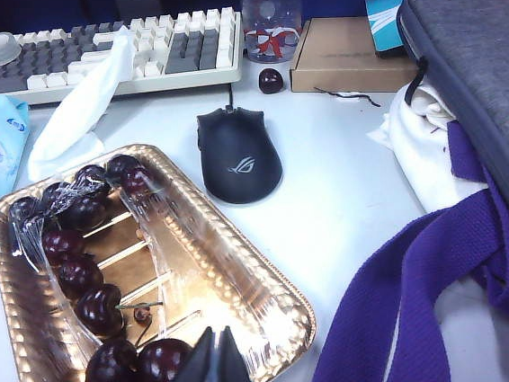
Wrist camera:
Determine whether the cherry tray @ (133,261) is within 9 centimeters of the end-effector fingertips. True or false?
False.

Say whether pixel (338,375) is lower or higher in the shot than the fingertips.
Pixel (338,375) is lower in the shot.

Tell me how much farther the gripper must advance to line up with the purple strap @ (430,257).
Estimated 9.7 centimeters.

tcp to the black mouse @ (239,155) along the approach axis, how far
21.3 centimeters forward.

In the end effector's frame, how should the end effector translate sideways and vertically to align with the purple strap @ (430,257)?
Move 9.8 centimeters to the right and 7.1 centimeters down.

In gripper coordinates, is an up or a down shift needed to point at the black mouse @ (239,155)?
For pointing at the black mouse @ (239,155), the required vertical shift in the end effector's frame is down.

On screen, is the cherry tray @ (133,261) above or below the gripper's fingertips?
The cherry tray @ (133,261) appears above the gripper's fingertips in the photo.

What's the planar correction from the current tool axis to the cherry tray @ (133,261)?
The sideways and vertical offset from the gripper's axis to the cherry tray @ (133,261) is 7.7 centimeters to the left and 12.1 centimeters down.

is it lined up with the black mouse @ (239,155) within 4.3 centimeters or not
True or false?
False.

